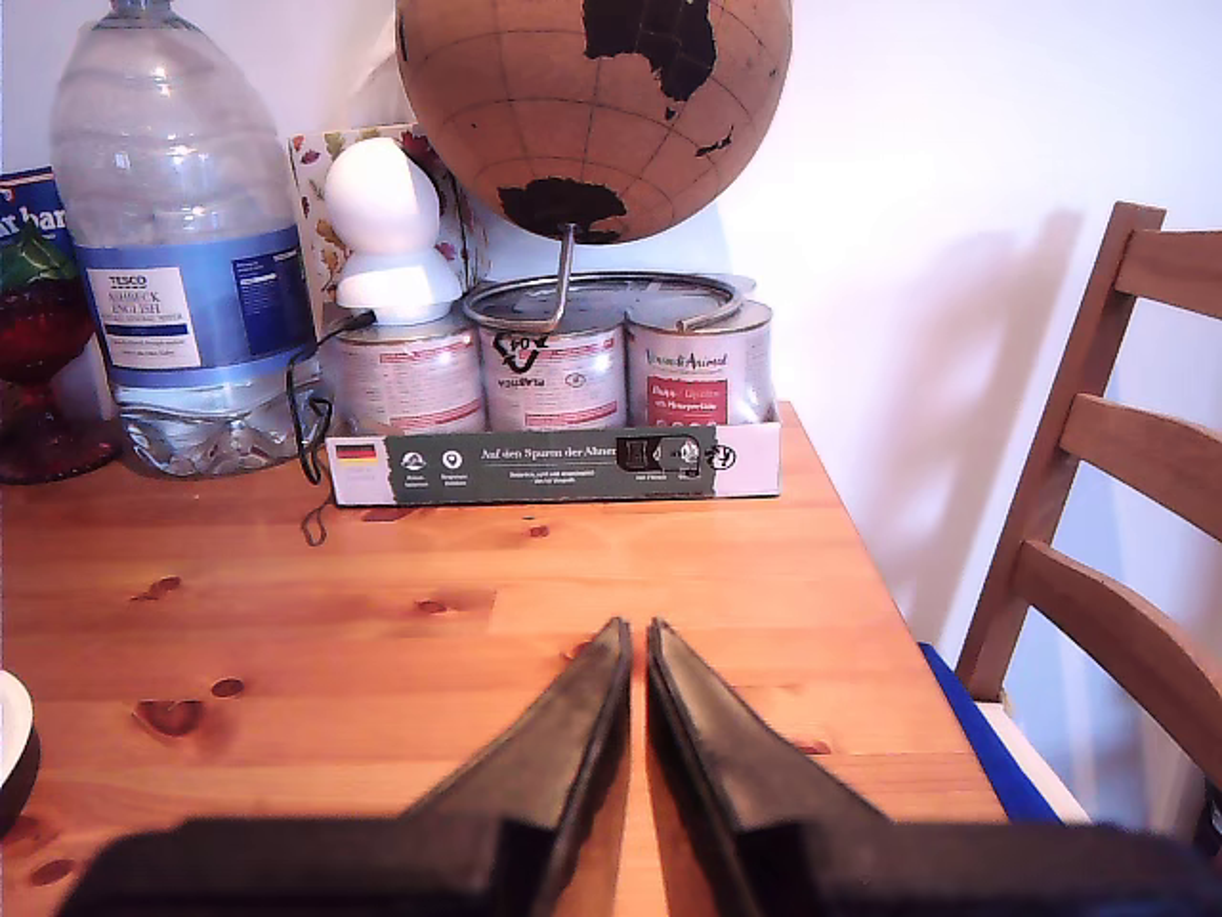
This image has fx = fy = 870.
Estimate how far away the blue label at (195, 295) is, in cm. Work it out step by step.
Real size ≈ 10.1 cm
Edges: (191, 244), (204, 385)
Size in the image = sqrt((204 - 191)^2 + (385 - 244)^2) = 142 px
Distance from the camera = focal length * real size / size in the image = 870 * 10.1 / 142 = 61.9 cm
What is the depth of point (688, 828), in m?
0.093
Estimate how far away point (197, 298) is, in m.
0.620
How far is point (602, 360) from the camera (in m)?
0.585
